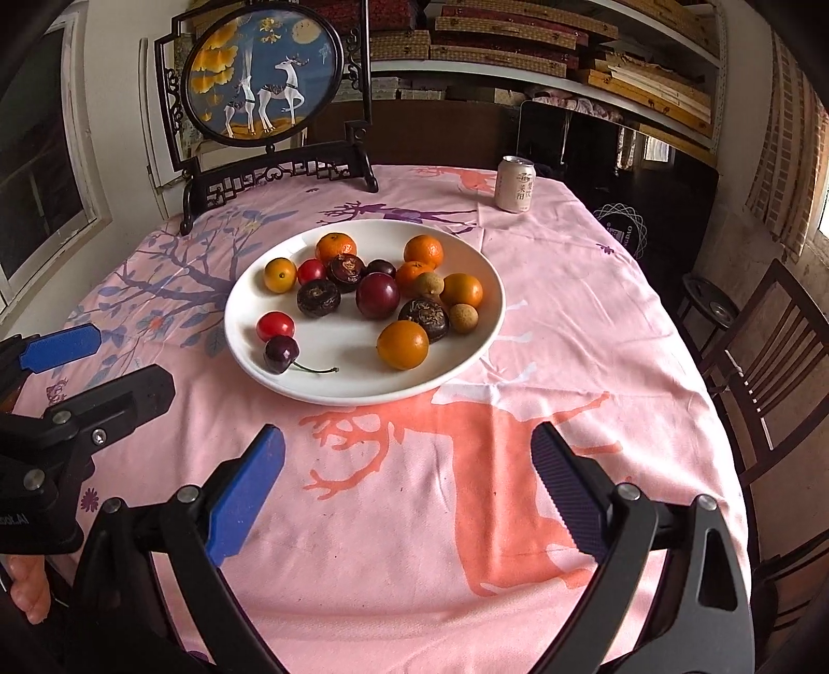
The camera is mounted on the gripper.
From this photo, how wide is the orange @ (404, 342) in centimetres? Format: JSON
Answer:
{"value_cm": 3.7}
How far away from the viewer does the white plate @ (341, 340) sit in centimetres? Format: JSON
Answer:
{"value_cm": 26.6}
Report the point-to-point distance between the drink can @ (516, 174) and the cloth @ (410, 541). I need it in centimetres. Format: JSON
Answer:
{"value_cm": 50.1}
Which one is deeper in the image, the cloth @ (410, 541) or the drink can @ (516, 174)? Format: JSON
Answer:
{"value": "drink can"}
